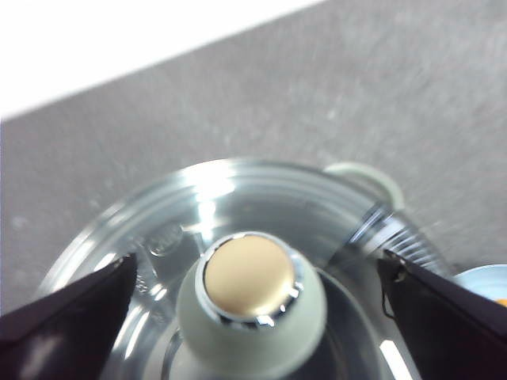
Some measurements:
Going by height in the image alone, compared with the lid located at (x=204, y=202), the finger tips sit lower.
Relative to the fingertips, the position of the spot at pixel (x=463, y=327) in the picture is lower.
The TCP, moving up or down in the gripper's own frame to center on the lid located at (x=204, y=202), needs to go 1.0 inches down.
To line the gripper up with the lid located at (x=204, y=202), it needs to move 1.5 inches left.
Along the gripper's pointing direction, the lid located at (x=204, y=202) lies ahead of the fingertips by 4.7 inches.
